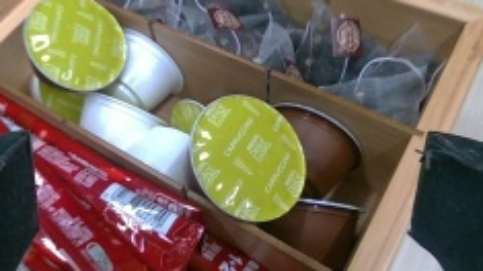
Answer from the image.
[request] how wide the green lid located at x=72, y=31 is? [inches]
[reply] 2in
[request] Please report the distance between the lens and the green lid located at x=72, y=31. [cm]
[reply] 23cm
